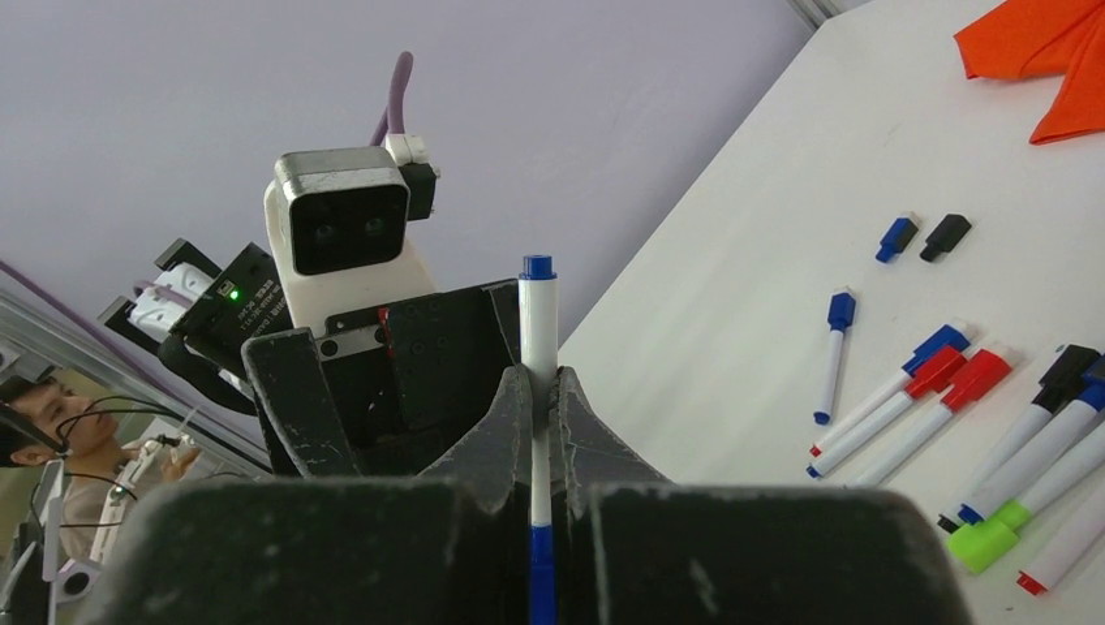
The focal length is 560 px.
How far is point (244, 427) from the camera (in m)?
0.753
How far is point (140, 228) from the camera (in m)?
0.710
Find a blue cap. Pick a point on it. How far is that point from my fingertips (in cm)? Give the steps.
Where the fingertips would meet: pixel (543, 378), depth ≈ 15.0 cm
Blue cap: pixel (945, 337), depth ≈ 31.5 cm
Ahead = object depth − fingertip depth = 31.5 − 15.0 = 16.5 cm
Right of the fingertips ≈ 22.5 cm
Down from the fingertips ≈ -0.4 cm
Distance = √(ahead² + right² + down²) = √(16.5² + 22.5² + (-0.4)²) = 27.9 cm
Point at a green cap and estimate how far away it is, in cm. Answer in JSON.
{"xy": [984, 541], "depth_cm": 23.8}
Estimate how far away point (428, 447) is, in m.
0.219
